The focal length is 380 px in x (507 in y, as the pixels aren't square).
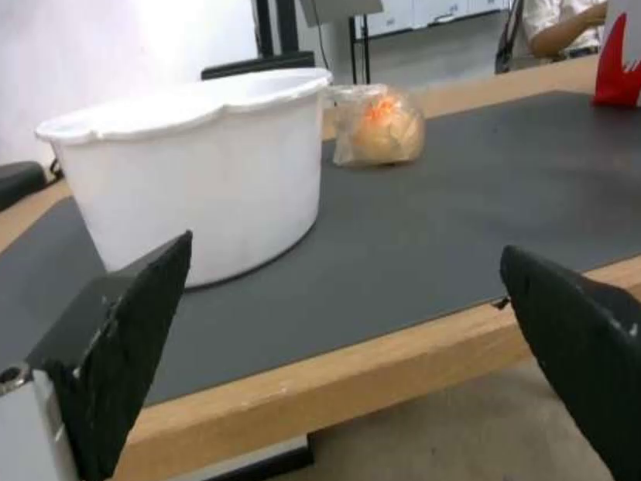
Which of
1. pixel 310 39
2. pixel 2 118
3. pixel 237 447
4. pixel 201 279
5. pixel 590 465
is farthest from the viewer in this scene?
pixel 310 39

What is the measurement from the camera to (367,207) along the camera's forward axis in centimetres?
36.1

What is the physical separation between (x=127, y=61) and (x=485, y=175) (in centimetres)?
66.7

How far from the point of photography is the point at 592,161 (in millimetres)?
380

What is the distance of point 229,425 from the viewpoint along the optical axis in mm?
191

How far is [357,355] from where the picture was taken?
0.681ft

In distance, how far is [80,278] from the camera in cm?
31.8

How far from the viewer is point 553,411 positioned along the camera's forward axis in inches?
45.00

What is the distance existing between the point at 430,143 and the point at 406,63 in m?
2.729

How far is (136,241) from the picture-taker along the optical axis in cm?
26.7

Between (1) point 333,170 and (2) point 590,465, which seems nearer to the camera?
(1) point 333,170

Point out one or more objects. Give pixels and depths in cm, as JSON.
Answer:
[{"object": "bowl", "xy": [200, 173], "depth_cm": 24.5}]

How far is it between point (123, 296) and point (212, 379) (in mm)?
128

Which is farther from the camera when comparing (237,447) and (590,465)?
(590,465)

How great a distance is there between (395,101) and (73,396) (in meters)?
0.412

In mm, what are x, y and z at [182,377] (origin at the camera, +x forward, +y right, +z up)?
(211, -78, -58)

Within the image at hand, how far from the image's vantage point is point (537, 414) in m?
1.143

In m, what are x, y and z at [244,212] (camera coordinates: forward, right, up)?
(0.268, -0.054, 0.015)
